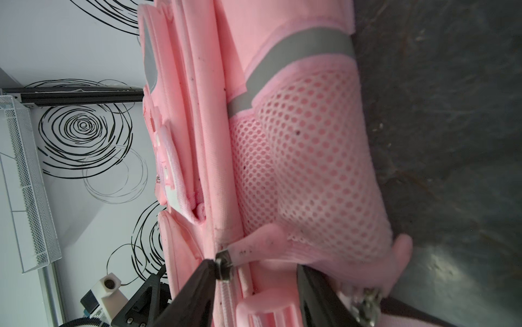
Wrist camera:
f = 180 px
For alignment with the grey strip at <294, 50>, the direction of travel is right.
